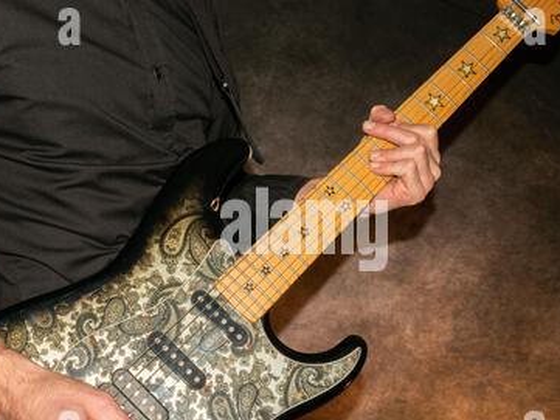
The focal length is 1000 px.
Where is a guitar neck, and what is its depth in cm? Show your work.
Pixel: (357, 180)
Opposite edges: (233, 304), (512, 25)
Size in the image = √((512 − 233)² + (304 − 25)²) = 395 px
Real size ≈ 46.0 cm
Depth = focal length × real size ÷ size in the image = 1000 × 46.0 ÷ 395 = 116.5 cm
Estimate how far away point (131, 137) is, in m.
1.203
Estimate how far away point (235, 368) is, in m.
1.091
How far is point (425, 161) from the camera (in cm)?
119.7
